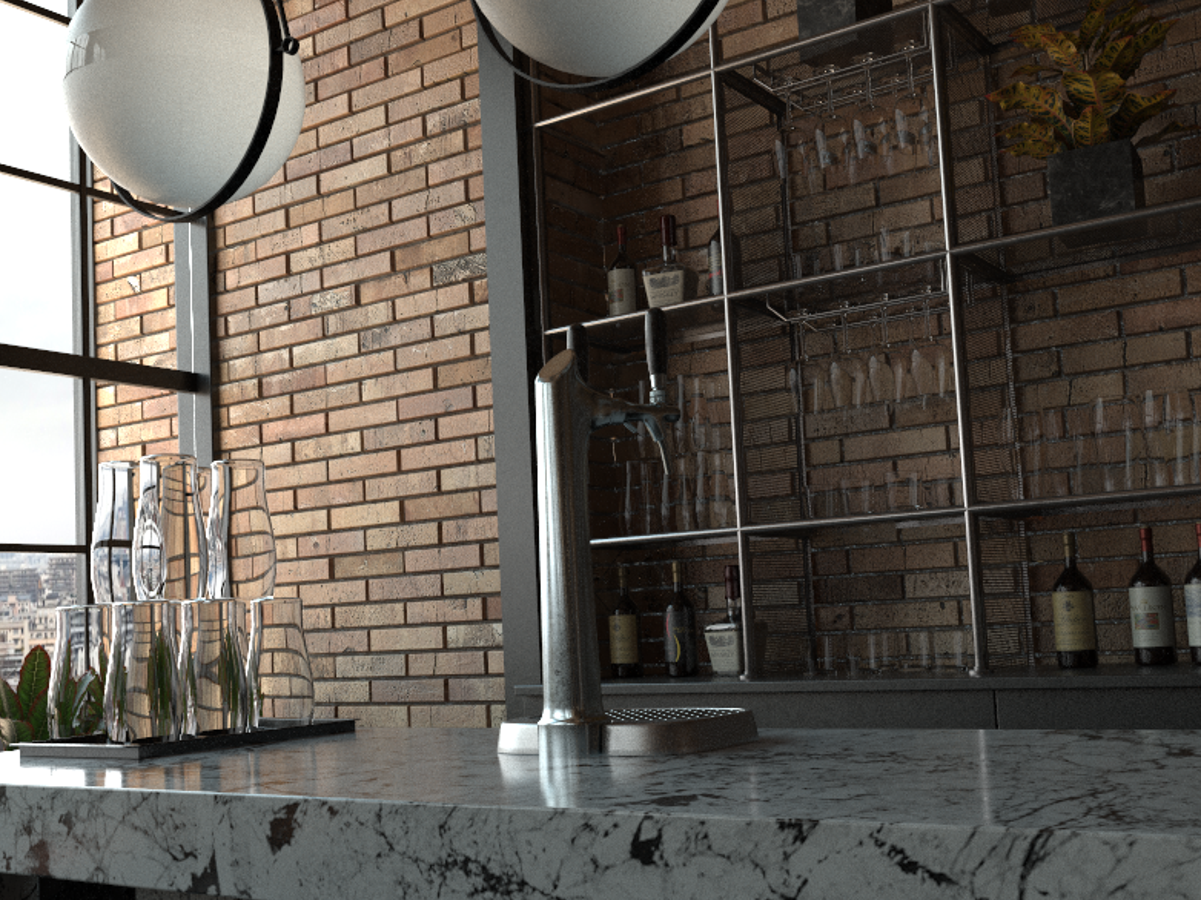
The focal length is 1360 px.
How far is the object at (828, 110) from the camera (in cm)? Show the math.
Edges: (826, 67), (846, 166)
Physical size ≈ 24.1 cm
Apparent size = sqrt((846 - 826)^2 + (166 - 67)^2) = 101 px
Depth = focal length * physical size / apparent size = 1360 * 24.1 / 101 = 324.5 cm
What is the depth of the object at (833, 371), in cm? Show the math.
Edges: (833, 318), (839, 410)
Physical size ≈ 23.1 cm
Apparent size = sqrt((839 - 833)^2 + (410 - 318)^2) = 92 px
Depth = focal length * physical size / apparent size = 1360 * 23.1 / 92 = 341.5 cm
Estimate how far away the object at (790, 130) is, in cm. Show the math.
Edges: (799, 91), (808, 188)
Physical size ≈ 23.9 cm
Apparent size = sqrt((808 - 799)^2 + (188 - 91)^2) = 97 px
Depth = focal length * physical size / apparent size = 1360 * 23.9 / 97 = 335.1 cm
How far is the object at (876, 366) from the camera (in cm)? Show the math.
Edges: (883, 304), (888, 414)
Physical size ≈ 26.9 cm
Apparent size = sqrt((888 - 883)^2 + (414 - 304)^2) = 110 px
Depth = focal length * physical size / apparent size = 1360 * 26.9 / 110 = 332.6 cm
